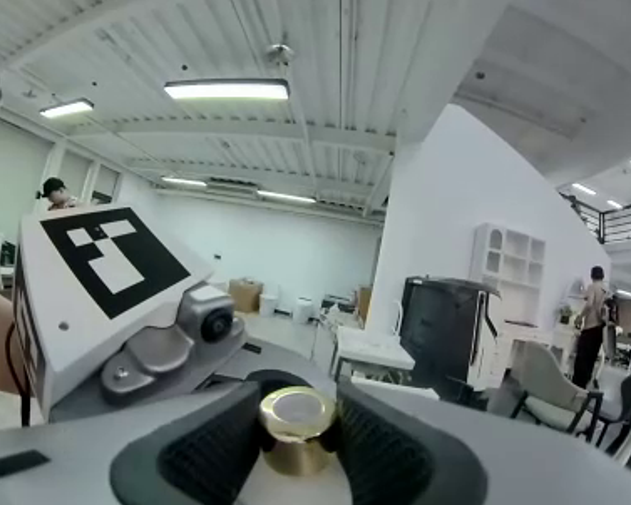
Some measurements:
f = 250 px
Prompt: For the log: distance between the point at (255, 193) and the bottle at (297, 459)?
Response: 5.70 m

Prompt: Depth ordering question: the point at (300, 166) in front of the bottle at (297, 459) relative to the camera? Write 1 for yes and 0 for no.
Response: 0

Prompt: I'd like to know how much farther the point at (255, 193) is than the point at (251, 174) from where the camera is.
Response: 0.83 m

Prompt: What's the camera depth reading for the point at (216, 116)?
Response: 2.88 m

